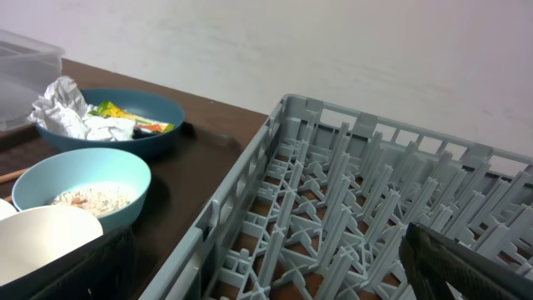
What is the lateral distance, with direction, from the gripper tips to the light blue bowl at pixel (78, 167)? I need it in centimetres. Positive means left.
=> 21.5
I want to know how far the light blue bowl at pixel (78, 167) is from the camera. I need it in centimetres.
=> 30.9
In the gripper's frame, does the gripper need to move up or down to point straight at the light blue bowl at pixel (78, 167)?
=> down
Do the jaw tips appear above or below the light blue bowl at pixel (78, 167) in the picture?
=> below
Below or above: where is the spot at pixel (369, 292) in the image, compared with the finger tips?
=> below
